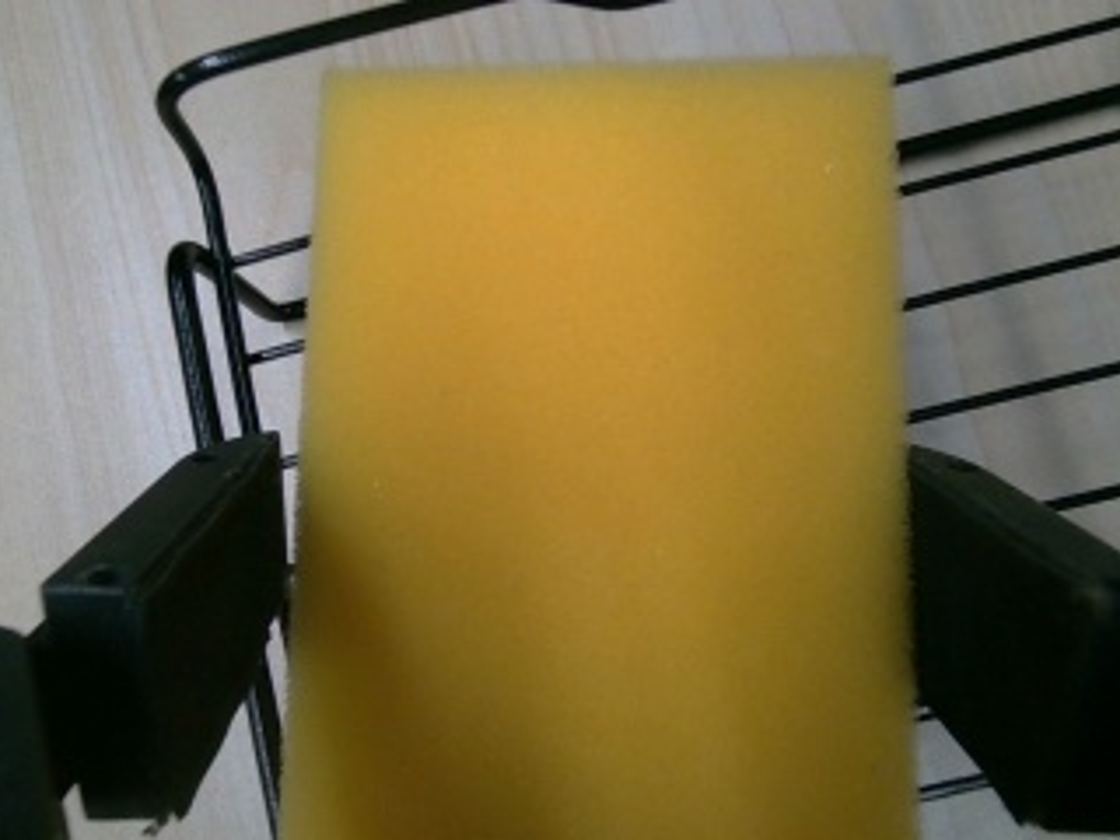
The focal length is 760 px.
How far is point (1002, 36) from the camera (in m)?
0.157
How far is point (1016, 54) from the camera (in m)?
0.156
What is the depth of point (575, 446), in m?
0.075
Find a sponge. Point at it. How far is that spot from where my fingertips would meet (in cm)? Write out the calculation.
Where the fingertips would meet: at (552, 464), depth: about 11.2 cm
Sponge: at (600, 439), depth: about 7.5 cm
Ahead = object depth - fingertip depth = 7.5 - 11.2 = -3.7 cm
Right of the fingertips: about 0.2 cm
Down from the fingertips: about -0.5 cm
Distance = sqrt(ahead^2 + right^2 + down^2) = sqrt((-3.7)^2 + 0.2^2 + (-0.5)^2) = 3.7 cm
